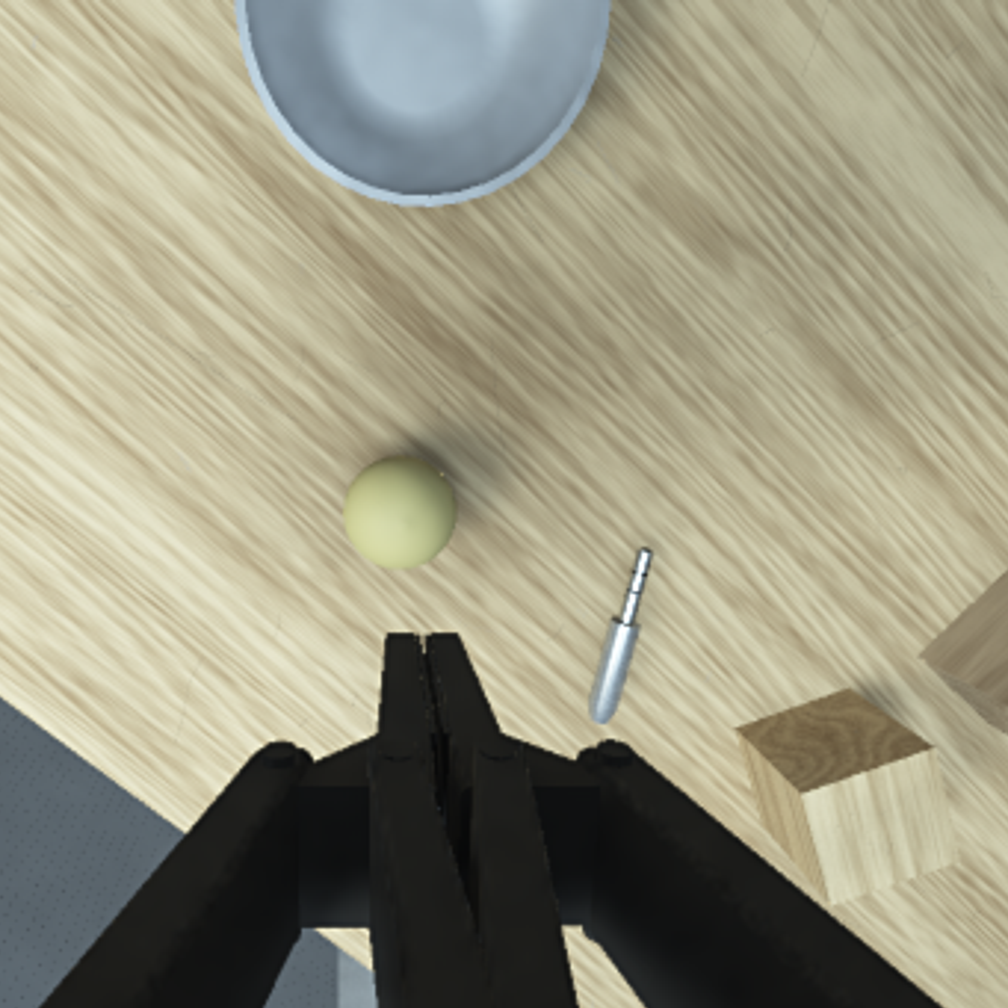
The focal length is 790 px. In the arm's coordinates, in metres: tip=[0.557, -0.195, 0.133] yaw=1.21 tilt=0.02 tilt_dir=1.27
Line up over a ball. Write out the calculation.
Ball: at (400, 512)
Going straight down, the gripper lands at: (392, 542)
Offset right in the image ≈ 0.003 m
Offset up in the image ≈ 0.010 m
Image right, in the arm's axes = (cos(yaw), sin(yaw)) = (cos(1.21), sin(1.21)) = (0.353, 0.936)
Image up, in the arm's axes = (-sin(yaw), cos(yaw)) = (-0.936, 0.353)
Move = offset right · image right + offset up · image up = 0.003 · (0.353, 0.936) + 0.010 · (-0.936, 0.353) = (-0.008, 0.006) m
New position = tip + move = (0.557, -0.195) + (-0.008, 0.006) = (0.549, -0.189) m
Distance to move = √((-0.008)² + 0.006²) = 0.010 m
Lined up before moving (within 0.02 m)? 0.010 < 0.02, so yes
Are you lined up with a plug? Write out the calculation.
Plug: at (619, 645)
Going straight down, the gripper lands at: (392, 542)
Offset right in the image ≈ 0.090 m
Offset up in the image ≈ -0.047 m
Image right, in the arm's axes = (cos(yaw), sin(yaw)) = (cos(1.21), sin(1.21)) = (0.353, 0.936)
Image up, in the arm's axes = (-sin(yaw), cos(yaw)) = (-0.936, 0.353)
Move = offset right · image right + offset up · image up = 0.090 · (0.353, 0.936) + (-0.047) · (-0.936, 0.353) = (0.076, 0.068) m
New position = tip + move = (0.557, -0.195) + (0.076, 0.068) = (0.633, -0.127) m
Distance to move = √(0.076² + 0.068²) = 0.102 m
Lined up (within 0.02 m)? 0.102 ≥ 0.02, so no
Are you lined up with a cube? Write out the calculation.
Cube: at (849, 793)
Going straight down, the gripper lands at: (392, 542)
Offset right in the image ≈ 0.163 m
Offset up in the image ≈ -0.089 m
Image right, in the arm's axes = (cos(yaw), sin(yaw)) = (cos(1.21), sin(1.21)) = (0.353, 0.936)
Image up, in the arm's axes = (-sin(yaw), cos(yaw)) = (-0.936, 0.353)
Move = offset right · image right + offset up · image up = 0.163 · (0.353, 0.936) + (-0.089) · (-0.936, 0.353) = (0.141, 0.121) m
New position = tip + move = (0.557, -0.195) + (0.141, 0.121) = (0.698, -0.074) m
Distance to move = √(0.141² + 0.121²) = 0.186 m
Lined up (within 0.02 m)? 0.186 ≥ 0.02, so no
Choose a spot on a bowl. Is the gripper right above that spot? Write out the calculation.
Bowl: at (424, 87)
Going straight down, the gripper lands at: (392, 542)
Offset right in the image ≈ 0.010 m
Offset up in the image ≈ 0.145 m
Image right, in the arm's axes = (cos(yaw), sin(yaw)) = (cos(1.21), sin(1.21)) = (0.353, 0.936)
Image up, in the arm's axes = (-sin(yaw), cos(yaw)) = (-0.936, 0.353)
Move = offset right · image right + offset up · image up = 0.010 · (0.353, 0.936) + 0.145 · (-0.936, 0.353) = (-0.132, 0.061) m
New position = tip + move = (0.557, -0.195) + (-0.132, 0.061) = (0.425, -0.134) m
Distance to move = √((-0.132)² + 0.061²) = 0.145 m
Lined up (within 0.02 m)? 0.145 ≥ 0.02, so no
